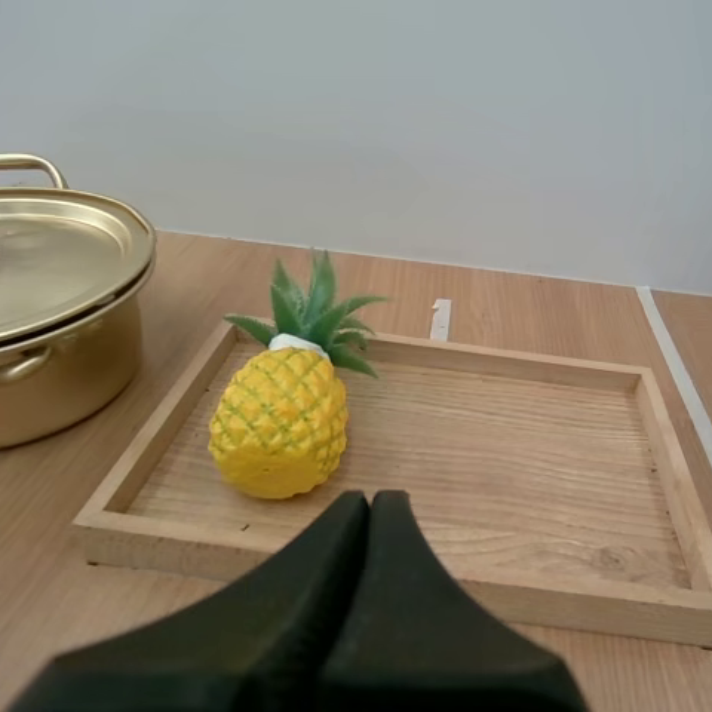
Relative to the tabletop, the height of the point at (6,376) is 6 cm.
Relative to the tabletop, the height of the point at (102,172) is 5 cm.
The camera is 22 cm above the tabletop.
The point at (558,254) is 2 cm above the tabletop.
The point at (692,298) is 0 cm above the tabletop.
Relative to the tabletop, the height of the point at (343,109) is 11 cm.
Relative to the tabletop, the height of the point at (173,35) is 15 cm.
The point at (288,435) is 6 cm above the tabletop.
